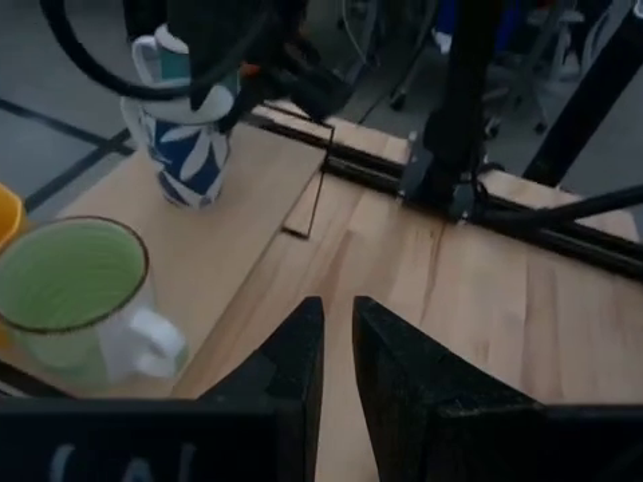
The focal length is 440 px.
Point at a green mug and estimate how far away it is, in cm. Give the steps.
Pixel: (70, 293)
Opposite edges: (45, 224), (113, 381)
Apparent size = sqrt((113 - 45)^2 + (381 - 224)^2) = 171 px
Physical size: about 10.9 cm
Distance = focal length * physical size / apparent size = 440 * 10.9 / 171 = 28.0 cm
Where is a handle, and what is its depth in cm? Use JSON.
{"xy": [169, 356], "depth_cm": 25.9}
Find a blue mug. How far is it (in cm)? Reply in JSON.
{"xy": [174, 131], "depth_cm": 37.2}
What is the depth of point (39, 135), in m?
2.039
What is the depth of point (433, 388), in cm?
6.2
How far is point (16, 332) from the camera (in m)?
0.226
